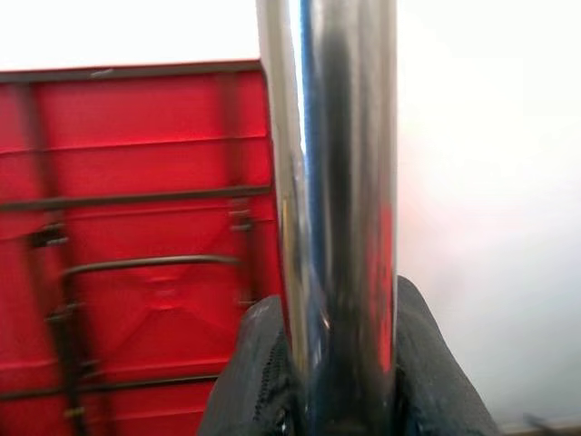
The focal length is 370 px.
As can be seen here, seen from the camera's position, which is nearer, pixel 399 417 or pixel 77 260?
pixel 399 417

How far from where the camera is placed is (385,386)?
0.062 metres

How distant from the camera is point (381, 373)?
0.200 feet

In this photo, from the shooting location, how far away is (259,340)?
0.067 m

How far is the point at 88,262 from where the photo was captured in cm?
70.6

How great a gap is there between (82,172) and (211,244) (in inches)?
10.42

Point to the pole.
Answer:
[330,183]

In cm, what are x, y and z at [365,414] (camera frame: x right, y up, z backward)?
(1.3, -3.3, -6.1)

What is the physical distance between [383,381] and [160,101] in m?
0.659

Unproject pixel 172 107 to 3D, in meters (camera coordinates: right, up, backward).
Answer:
(-0.201, 0.185, -0.638)

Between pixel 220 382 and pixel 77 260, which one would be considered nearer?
pixel 220 382

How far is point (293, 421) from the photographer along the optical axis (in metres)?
0.061

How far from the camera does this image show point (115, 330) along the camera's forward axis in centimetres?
76.2

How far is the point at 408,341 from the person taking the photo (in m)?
0.064

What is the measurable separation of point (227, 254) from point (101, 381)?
40.2cm

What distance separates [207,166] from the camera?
67.1 centimetres

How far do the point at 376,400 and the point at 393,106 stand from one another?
4.8cm
